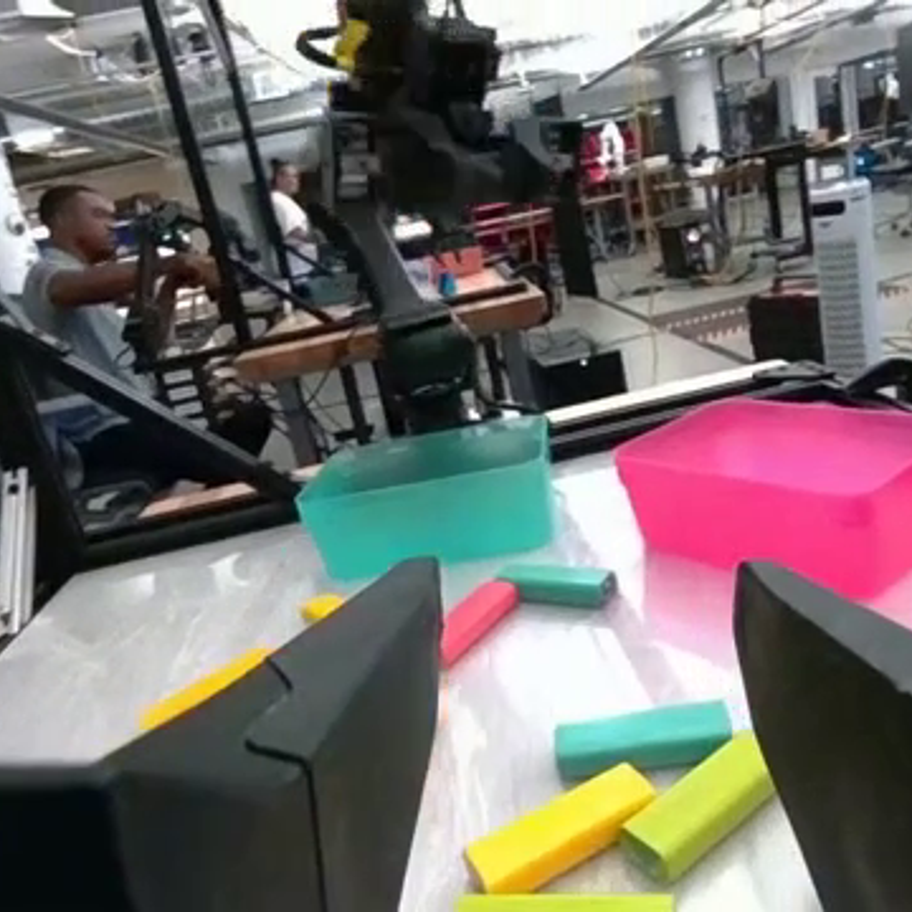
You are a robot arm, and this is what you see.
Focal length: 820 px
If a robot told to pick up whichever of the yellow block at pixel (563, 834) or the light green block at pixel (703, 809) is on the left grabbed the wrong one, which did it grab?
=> The light green block
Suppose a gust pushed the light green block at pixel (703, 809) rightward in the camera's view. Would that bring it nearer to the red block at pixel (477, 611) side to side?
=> No
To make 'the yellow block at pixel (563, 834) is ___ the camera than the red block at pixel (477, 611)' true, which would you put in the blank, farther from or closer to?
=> Closer to
